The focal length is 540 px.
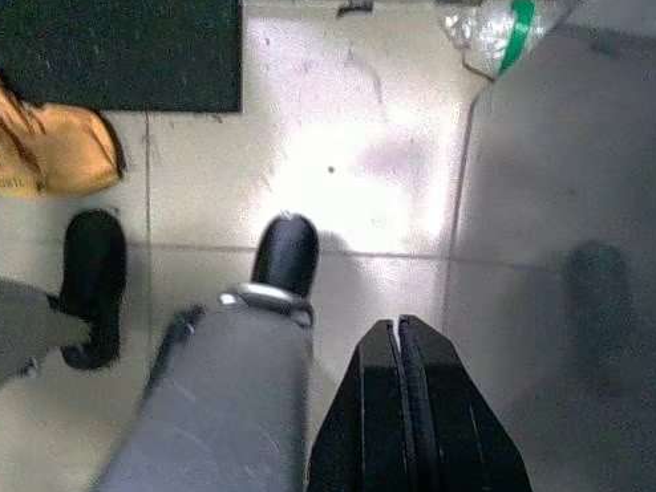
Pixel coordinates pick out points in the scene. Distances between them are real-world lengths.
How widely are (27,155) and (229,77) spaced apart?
0.23 meters

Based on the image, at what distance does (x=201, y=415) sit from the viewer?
14.9cm

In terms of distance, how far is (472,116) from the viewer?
60.4cm

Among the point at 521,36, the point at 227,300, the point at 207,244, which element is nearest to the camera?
the point at 227,300

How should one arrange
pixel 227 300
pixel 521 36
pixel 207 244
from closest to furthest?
pixel 227 300
pixel 521 36
pixel 207 244

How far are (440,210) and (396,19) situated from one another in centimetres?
21.8

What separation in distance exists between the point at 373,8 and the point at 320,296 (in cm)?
33.0

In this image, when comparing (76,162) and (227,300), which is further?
(76,162)

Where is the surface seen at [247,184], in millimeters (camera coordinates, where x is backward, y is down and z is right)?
(-631, -71, -93)

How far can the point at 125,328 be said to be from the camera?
2.140 feet

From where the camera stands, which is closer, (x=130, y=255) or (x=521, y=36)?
(x=521, y=36)

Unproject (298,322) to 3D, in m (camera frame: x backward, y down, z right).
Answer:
(-0.272, 0.039, -0.015)

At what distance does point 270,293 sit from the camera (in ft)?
1.05

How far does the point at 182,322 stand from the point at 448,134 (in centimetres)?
43.1

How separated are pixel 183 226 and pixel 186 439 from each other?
0.53 m

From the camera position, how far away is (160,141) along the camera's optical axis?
2.076 feet

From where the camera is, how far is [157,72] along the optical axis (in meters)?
0.59

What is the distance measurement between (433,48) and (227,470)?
565 millimetres

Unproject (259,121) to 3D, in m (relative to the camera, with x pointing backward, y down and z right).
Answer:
(-0.623, -0.143, -0.078)

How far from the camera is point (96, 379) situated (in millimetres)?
658

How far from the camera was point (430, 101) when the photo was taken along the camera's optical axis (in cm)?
60.8

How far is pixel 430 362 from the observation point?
0.08 meters
